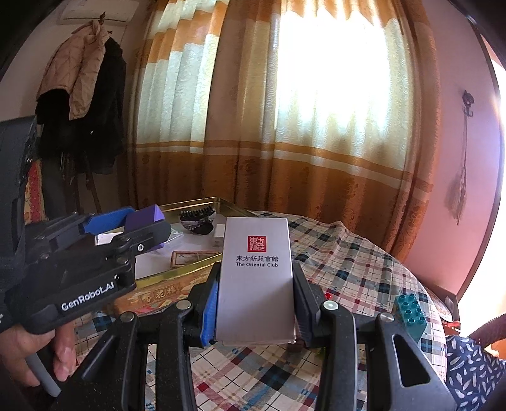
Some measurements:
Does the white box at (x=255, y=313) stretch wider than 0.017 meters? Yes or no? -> Yes
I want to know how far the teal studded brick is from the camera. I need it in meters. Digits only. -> 0.165
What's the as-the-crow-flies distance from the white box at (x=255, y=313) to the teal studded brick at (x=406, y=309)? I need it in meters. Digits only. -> 0.211
